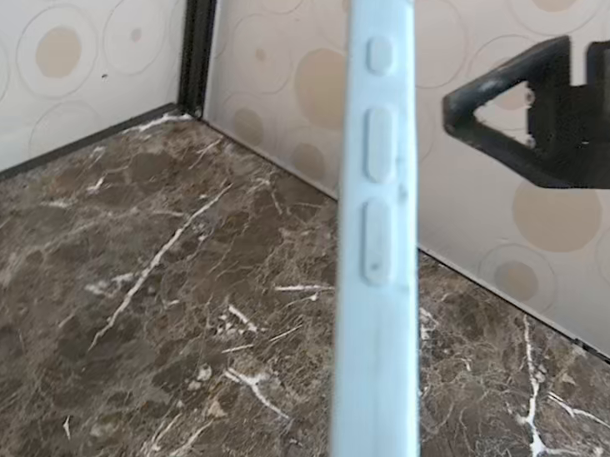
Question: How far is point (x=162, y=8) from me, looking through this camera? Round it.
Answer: 77 cm

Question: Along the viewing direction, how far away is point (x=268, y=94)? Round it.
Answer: 82 cm

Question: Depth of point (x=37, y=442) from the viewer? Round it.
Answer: 44 cm

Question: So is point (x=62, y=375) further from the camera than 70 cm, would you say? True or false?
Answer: False

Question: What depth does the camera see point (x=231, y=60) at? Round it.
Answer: 83 cm

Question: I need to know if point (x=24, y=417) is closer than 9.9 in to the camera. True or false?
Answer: False

